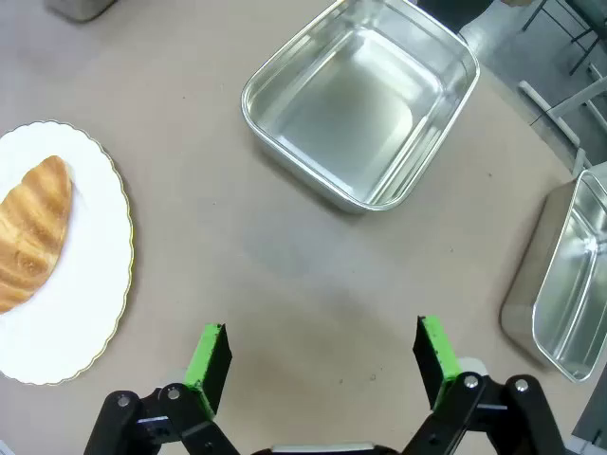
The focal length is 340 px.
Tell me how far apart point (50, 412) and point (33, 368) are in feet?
0.152

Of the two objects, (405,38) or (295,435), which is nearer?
(295,435)

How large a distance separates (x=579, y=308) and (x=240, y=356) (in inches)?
13.56

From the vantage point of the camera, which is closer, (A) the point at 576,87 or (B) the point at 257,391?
(B) the point at 257,391

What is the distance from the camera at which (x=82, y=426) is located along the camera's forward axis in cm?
21.2

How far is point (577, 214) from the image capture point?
287mm

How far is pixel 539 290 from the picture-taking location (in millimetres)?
221

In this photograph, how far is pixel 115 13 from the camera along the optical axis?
259 mm

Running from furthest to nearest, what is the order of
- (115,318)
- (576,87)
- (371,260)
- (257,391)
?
(576,87)
(371,260)
(257,391)
(115,318)

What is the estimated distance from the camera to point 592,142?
4.728 feet

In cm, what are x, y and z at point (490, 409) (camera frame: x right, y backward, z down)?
(5.6, -8.2, 5.2)

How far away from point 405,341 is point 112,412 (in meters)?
0.226

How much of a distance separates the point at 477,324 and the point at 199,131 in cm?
28.5

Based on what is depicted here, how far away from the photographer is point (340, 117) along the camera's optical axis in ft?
0.887

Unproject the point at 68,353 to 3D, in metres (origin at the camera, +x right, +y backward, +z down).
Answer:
(-0.181, -0.208, 0.091)

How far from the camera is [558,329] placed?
0.277 metres

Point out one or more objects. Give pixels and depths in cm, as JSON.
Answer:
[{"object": "croissant", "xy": [33, 233], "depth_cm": 19.5}]

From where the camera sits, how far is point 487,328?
0.267 meters
